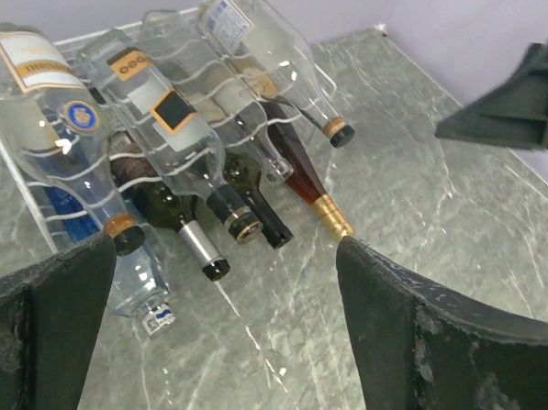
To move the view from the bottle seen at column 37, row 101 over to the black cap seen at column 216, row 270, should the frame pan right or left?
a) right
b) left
a
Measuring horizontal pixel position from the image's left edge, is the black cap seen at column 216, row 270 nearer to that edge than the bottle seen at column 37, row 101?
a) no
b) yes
a
